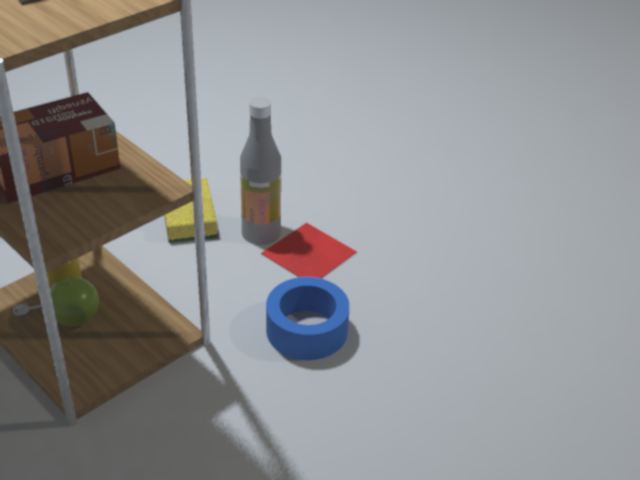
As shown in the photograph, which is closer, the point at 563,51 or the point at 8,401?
the point at 8,401

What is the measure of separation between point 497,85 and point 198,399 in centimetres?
95.0

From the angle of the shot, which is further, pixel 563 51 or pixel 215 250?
pixel 563 51

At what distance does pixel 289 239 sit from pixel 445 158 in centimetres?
35.2

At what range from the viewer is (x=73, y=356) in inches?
46.56

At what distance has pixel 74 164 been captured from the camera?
1056 millimetres

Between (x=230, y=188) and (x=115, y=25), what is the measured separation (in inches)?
24.99

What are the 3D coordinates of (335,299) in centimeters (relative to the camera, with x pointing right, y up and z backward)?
(2.1, -8.0, -123.2)

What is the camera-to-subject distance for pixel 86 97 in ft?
3.59

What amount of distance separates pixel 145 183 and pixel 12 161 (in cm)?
22.5

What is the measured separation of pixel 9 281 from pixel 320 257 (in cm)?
44.7

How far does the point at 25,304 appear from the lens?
4.096 feet

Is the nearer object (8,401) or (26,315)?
(8,401)

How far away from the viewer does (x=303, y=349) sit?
1.20 metres

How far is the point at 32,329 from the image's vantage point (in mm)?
1217

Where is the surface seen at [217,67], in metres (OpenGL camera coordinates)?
(-0.201, 0.338, -1.805)

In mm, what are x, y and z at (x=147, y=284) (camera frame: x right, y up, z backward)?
(-242, -63, -1293)

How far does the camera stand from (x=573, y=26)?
199.9cm

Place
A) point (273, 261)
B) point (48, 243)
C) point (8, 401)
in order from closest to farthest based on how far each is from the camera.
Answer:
point (48, 243) → point (8, 401) → point (273, 261)

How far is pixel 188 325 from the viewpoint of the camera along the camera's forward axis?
48.55 inches

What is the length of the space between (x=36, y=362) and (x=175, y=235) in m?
0.30

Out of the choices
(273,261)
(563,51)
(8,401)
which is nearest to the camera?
(8,401)

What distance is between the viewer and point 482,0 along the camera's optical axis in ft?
6.84
